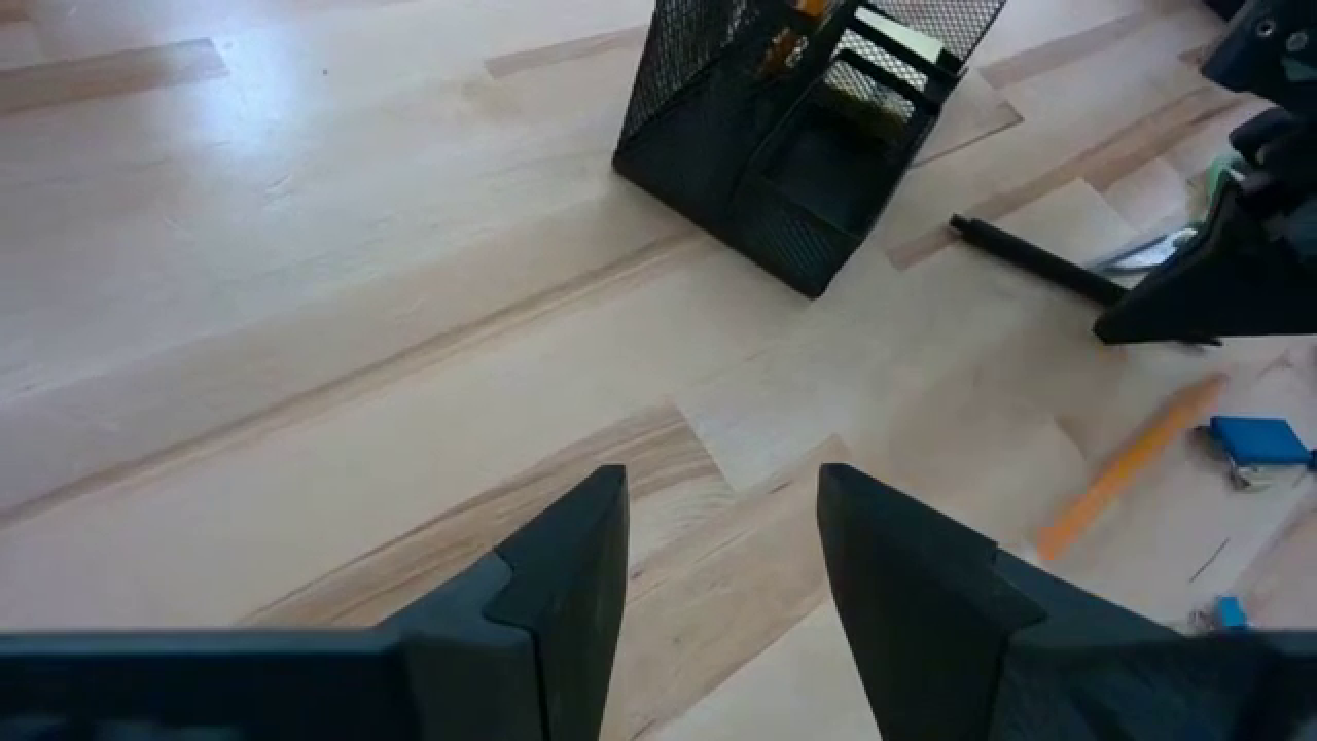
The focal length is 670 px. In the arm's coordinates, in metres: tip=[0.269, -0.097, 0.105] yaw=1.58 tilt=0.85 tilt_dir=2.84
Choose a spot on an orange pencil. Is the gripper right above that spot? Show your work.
Orange pencil: at (1190, 402)
Going straight down, the gripper lands at: (583, 586)
Offset right in the image ≈ 0.274 m
Offset up in the image ≈ 0.089 m
Image right, in the arm's axes = (cos(yaw), sin(yaw)) = (cos(1.58), sin(1.58)) = (-0.009, 1.000)
Image up, in the arm's axes = (-sin(yaw), cos(yaw)) = (-1.000, -0.009)
Move = offset right × image right + offset up × image up = 0.274 × (-0.009, 1.000) + 0.089 × (-1.000, -0.009) = (-0.091, 0.273) m
Target = tip + move = (0.269, -0.097) + (-0.091, 0.273) = (0.178, 0.176) m
Length of the move = √((-0.091)² + 0.273²) = 0.288 m
Lined up (within 0.02 m)? 0.288 ≥ 0.02, so no
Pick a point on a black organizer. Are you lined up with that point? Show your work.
Black organizer: at (743, 93)
Going straight down, the gripper lands at: (583, 586)
Offset right in the image ≈ 0.065 m
Offset up in the image ≈ 0.228 m
Image right, in the arm's axes = (cos(yaw), sin(yaw)) = (cos(1.58), sin(1.58)) = (-0.009, 1.000)
Image up, in the arm's axes = (-sin(yaw), cos(yaw)) = (-1.000, -0.009)
Move = offset right × image right + offset up × image up = 0.065 × (-0.009, 1.000) + 0.228 × (-1.000, -0.009) = (-0.229, 0.063) m
Target = tip + move = (0.269, -0.097) + (-0.229, 0.063) = (0.040, -0.034) m
Length of the move = √((-0.229)² + 0.063²) = 0.238 m
Lined up (within 0.02 m)? 0.238 ≥ 0.02, so no
